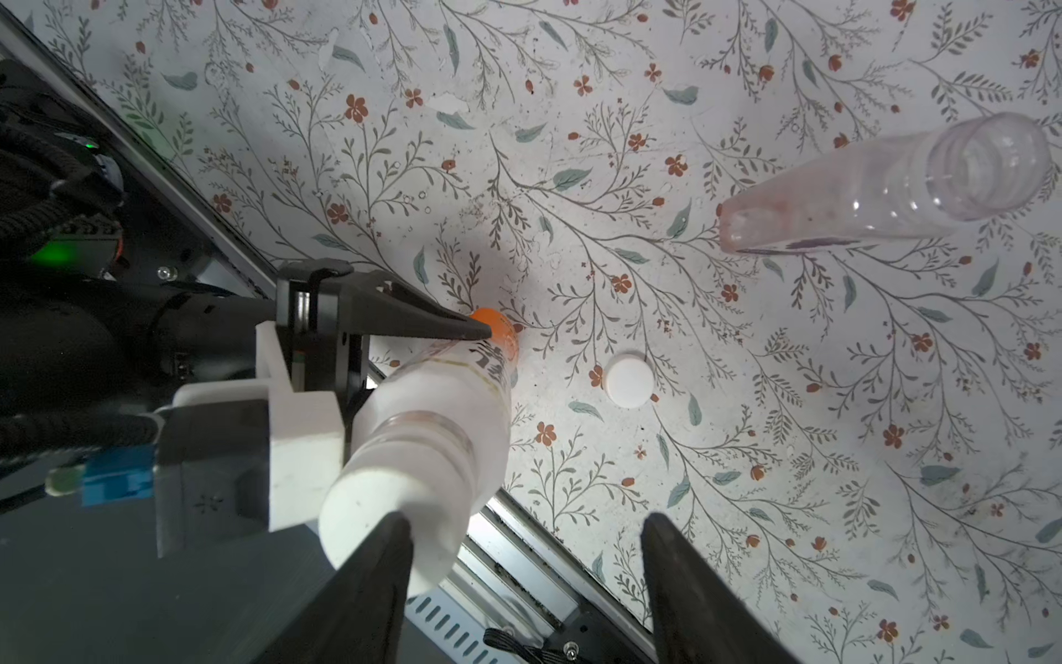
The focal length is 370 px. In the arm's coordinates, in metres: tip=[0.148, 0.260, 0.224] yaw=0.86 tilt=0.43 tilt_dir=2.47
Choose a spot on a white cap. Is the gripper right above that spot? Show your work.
White cap: pixel (628, 374)
Spot straight below the gripper: (533, 381)
Error right in the image ≈ 0.076 m
Error up in the image ≈ 0.007 m
Image right, in the arm's axes = (cos(yaw), sin(yaw)) = (cos(0.86), sin(0.86)) = (0.652, 0.758)
Image up, in the arm's axes = (-sin(yaw), cos(yaw)) = (-0.758, 0.652)
Move = error right × image right + error up × image up = 0.076 × (0.652, 0.758) + 0.007 × (-0.758, 0.652) = (0.044, 0.062) m
Target = tip + move = (0.148, 0.260) + (0.044, 0.062) = (0.192, 0.322) m
Distance to move = √(0.044² + 0.062²) = 0.076 m
Lined up (within 0.02 m)? 0.076 ≥ 0.02, so no
